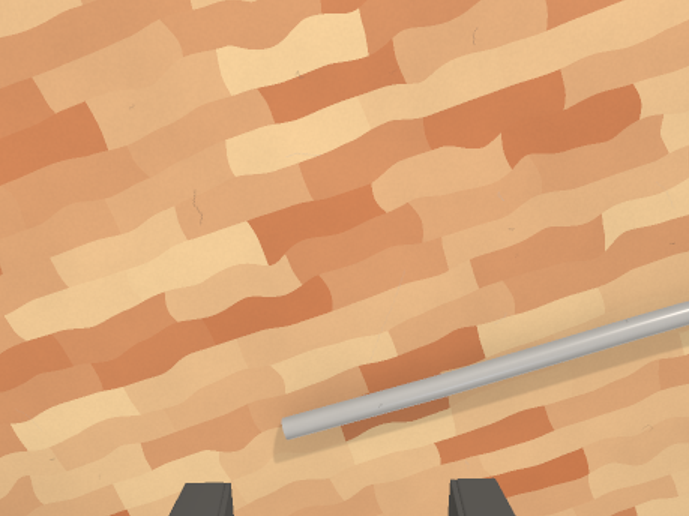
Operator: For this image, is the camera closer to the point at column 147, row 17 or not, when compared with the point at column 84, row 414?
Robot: Yes.
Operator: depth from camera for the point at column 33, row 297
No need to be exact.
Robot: Roughly 19 cm.
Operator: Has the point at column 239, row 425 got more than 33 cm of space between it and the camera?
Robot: No.
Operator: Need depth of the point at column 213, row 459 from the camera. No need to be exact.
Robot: Roughly 21 cm.
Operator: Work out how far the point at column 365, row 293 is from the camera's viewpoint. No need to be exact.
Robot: Roughly 19 cm.
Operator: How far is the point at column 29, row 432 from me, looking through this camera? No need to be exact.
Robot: Roughly 20 cm.
